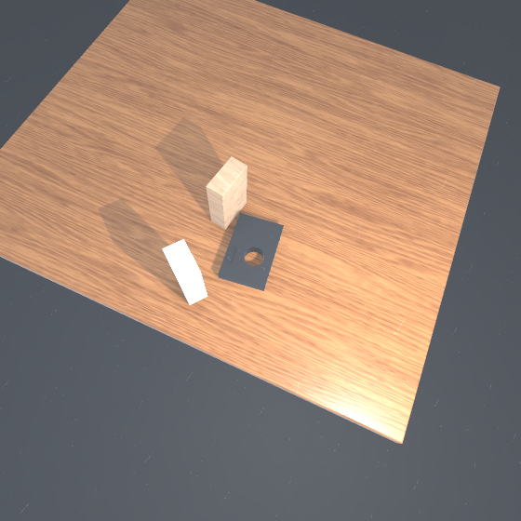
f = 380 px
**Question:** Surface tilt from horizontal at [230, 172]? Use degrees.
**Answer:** 0

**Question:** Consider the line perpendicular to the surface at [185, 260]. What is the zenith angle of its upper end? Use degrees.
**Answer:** 0

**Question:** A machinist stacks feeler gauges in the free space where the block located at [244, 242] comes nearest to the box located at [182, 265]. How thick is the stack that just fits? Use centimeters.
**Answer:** 3.3

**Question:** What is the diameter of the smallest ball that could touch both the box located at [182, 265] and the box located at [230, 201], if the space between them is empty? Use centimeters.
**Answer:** 9.7

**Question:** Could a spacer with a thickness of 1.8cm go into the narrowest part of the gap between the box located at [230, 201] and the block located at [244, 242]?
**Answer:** No

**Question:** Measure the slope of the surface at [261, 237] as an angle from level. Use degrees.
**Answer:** 0

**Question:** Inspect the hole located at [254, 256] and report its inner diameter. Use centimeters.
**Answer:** 3.6

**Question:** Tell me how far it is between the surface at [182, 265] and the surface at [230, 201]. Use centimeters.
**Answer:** 16.3

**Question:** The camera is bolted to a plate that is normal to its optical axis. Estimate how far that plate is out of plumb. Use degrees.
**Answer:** 69

